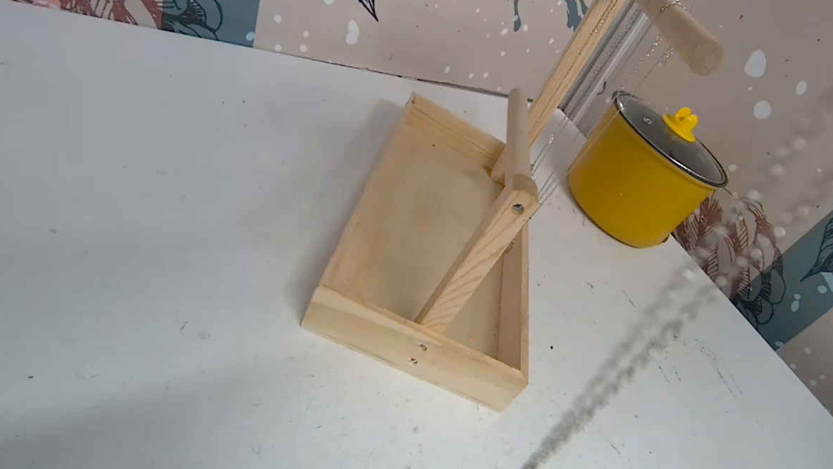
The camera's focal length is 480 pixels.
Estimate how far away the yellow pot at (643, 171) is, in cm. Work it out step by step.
Real size ≈ 15.2 cm
Opposite edges: (599, 120), (687, 215)
Apparent size = √((687 − 599)² + (215 − 120)²) = 129 px
Depth = focal length × real size / apparent size = 480 × 15.2 / 129 = 56.6 cm
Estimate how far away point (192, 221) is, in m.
0.322
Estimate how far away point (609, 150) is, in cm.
57.8
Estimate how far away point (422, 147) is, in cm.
52.2
